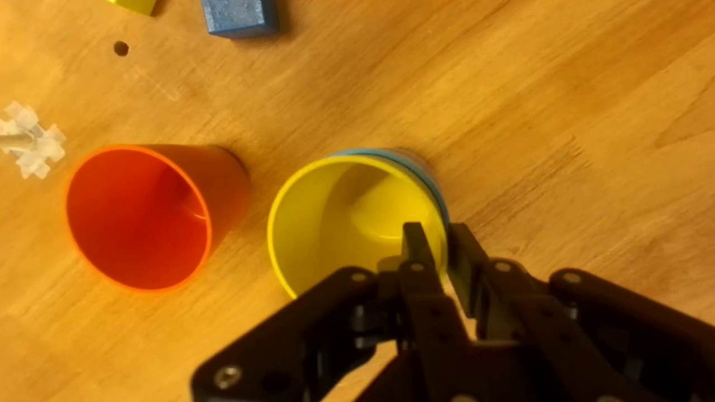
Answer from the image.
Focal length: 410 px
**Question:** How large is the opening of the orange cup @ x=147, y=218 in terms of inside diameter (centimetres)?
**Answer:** 7

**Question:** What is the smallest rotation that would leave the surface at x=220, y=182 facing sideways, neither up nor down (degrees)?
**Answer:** 8

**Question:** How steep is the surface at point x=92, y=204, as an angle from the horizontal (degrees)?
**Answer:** 81

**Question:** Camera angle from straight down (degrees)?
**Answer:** 17

